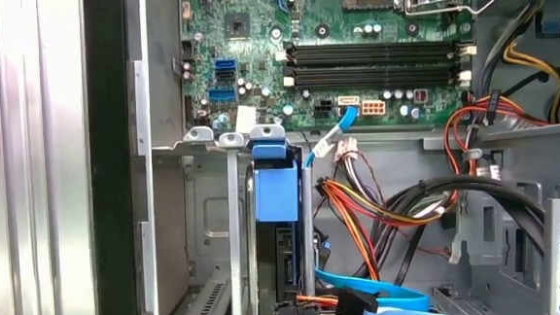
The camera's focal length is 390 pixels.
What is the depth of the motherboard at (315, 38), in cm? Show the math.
Real size: about 24.1 cm
Edge pixels: (182, 38), (470, 38)
Size in the image = 470 - 182 = 288 px
Depth = focal length * real size / size in the image = 390 * 24.1 / 288 = 32.6 cm
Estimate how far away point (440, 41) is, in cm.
31.4
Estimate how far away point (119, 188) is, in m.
0.18
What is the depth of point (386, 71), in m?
0.32
